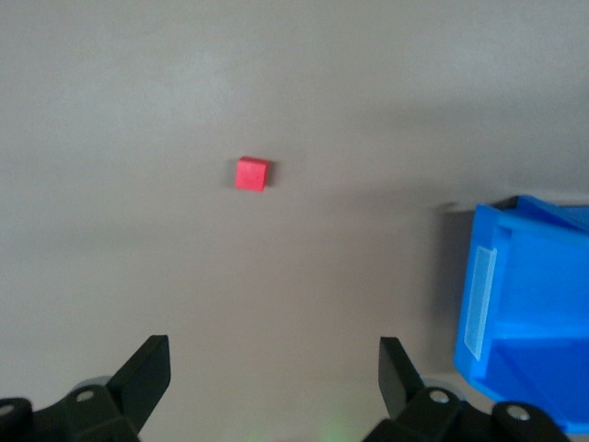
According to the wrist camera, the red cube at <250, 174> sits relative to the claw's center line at 0.099 m up.
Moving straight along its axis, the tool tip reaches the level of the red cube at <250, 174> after 0.265 m.
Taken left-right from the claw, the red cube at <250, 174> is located 0.045 m to the left.
